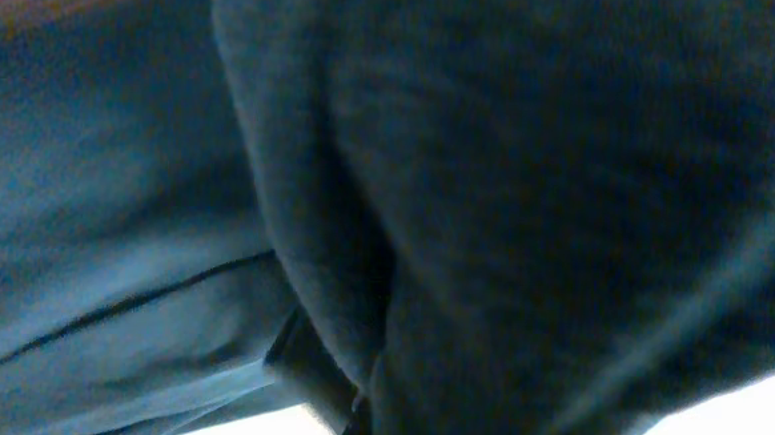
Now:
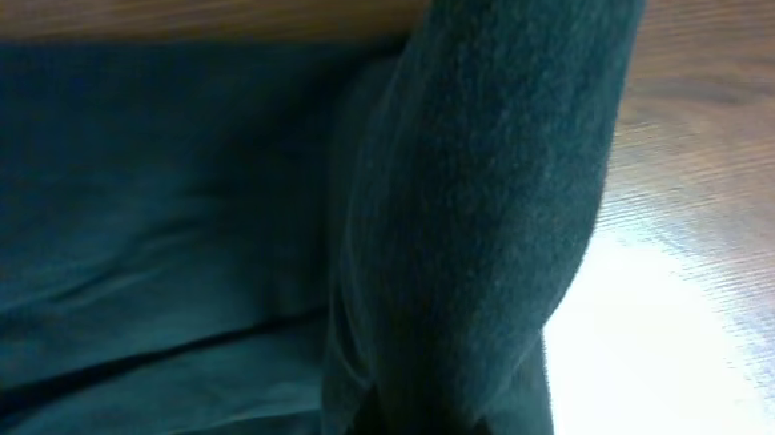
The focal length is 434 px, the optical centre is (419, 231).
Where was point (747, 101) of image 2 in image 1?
out of view
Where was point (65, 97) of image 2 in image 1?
out of view
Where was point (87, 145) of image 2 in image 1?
out of view
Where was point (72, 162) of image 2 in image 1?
out of view
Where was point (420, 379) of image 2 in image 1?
on the gripper
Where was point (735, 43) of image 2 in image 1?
out of view
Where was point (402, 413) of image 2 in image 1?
on the gripper
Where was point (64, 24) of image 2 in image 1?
out of view
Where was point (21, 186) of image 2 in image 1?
out of view
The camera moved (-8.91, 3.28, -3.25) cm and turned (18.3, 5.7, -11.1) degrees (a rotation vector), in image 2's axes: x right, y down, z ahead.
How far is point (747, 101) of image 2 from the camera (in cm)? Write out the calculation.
In image 1: out of view, so can't triangulate
Depth ~ 17.8 cm
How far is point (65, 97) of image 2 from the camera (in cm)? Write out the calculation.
In image 1: out of view, so can't triangulate
Depth ~ 15.0 cm
